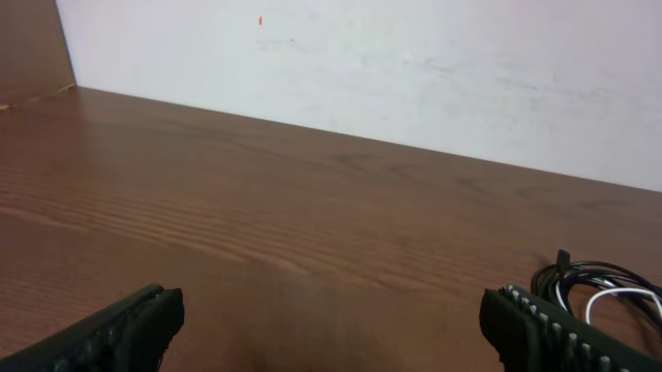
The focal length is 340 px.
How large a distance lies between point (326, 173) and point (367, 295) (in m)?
0.22

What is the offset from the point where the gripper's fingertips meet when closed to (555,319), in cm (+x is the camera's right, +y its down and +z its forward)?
(4.9, -0.5, -2.4)

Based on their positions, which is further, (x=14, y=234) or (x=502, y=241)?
(x=502, y=241)

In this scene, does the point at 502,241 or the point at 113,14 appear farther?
the point at 113,14

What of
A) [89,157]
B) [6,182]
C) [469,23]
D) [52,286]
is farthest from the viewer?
[469,23]

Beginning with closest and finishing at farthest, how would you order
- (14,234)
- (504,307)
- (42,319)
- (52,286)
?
(504,307), (42,319), (52,286), (14,234)

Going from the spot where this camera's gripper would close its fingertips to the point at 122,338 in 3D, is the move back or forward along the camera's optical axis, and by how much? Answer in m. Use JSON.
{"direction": "back", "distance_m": 0.027}

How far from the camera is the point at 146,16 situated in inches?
21.75

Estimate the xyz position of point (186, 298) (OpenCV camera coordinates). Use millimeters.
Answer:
(-122, 93, 279)

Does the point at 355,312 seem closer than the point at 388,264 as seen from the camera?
Yes

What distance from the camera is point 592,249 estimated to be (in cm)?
42.3

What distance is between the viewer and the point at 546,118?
0.57 meters

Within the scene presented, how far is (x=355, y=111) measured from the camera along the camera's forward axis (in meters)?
0.60

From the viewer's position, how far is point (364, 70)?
56.0cm

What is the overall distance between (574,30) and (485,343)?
0.48m

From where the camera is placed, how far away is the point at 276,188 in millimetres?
436

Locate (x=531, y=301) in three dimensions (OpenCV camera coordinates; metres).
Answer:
(0.047, 0.028, 0.080)

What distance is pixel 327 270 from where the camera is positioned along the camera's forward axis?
1.080 feet

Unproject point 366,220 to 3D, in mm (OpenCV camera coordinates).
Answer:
(40, 41, 405)

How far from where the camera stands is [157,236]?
0.33 m

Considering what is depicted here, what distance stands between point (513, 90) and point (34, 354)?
24.85 inches

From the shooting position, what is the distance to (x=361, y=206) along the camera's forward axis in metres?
0.43

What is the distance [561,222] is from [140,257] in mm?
523

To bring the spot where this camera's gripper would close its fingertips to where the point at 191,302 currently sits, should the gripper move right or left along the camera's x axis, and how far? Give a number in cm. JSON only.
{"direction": "left", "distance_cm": 11.6}

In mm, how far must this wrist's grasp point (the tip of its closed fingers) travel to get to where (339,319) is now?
204

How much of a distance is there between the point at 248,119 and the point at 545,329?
1.946ft

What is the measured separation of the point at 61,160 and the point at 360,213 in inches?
14.97
